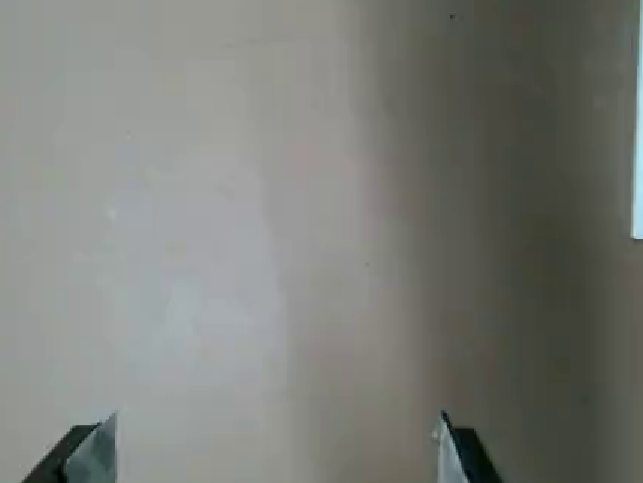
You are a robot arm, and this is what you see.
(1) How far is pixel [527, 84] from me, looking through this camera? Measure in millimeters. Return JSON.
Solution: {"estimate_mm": 519}
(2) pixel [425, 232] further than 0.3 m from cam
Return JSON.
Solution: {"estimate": true}
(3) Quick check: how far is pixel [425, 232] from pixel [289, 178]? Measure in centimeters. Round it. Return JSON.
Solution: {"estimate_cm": 14}
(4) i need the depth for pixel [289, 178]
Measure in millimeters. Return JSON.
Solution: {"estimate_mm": 532}
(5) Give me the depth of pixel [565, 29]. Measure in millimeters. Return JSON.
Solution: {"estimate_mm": 509}
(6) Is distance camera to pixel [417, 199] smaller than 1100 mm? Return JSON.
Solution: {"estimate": true}
